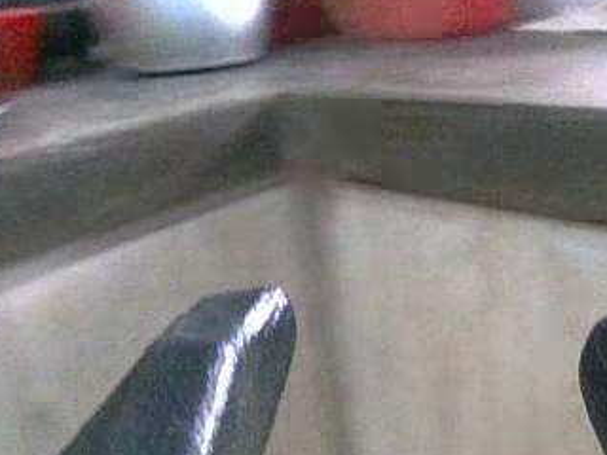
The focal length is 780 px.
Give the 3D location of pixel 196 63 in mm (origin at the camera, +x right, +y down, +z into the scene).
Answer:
(-115, -181, 873)

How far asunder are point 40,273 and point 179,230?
11.7 centimetres

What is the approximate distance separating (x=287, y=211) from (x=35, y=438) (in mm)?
285

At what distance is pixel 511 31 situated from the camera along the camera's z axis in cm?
93.8

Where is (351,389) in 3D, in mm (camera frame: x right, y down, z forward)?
(52, 170, 800)

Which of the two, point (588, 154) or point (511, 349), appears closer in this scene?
point (588, 154)

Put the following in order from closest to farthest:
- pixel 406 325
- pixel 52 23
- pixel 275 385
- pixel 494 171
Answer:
pixel 275 385 < pixel 494 171 < pixel 406 325 < pixel 52 23

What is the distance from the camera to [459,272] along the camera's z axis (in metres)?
0.63

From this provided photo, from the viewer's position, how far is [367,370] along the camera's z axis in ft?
2.52

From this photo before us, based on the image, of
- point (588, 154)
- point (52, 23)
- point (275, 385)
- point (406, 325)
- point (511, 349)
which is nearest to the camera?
point (275, 385)

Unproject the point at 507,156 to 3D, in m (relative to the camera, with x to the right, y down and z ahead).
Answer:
(0.147, -0.051, 0.542)

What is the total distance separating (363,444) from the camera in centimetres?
82.2

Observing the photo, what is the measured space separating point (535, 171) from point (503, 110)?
48 mm

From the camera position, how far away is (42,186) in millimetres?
565

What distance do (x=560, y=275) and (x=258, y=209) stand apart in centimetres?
27.6

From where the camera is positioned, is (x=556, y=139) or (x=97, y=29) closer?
(x=556, y=139)

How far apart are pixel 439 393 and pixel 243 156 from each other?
28.1 centimetres

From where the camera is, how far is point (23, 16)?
0.88m

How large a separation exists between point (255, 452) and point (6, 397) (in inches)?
21.16

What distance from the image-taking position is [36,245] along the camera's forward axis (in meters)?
0.57

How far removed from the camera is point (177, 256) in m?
0.65

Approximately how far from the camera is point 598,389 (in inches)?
3.82
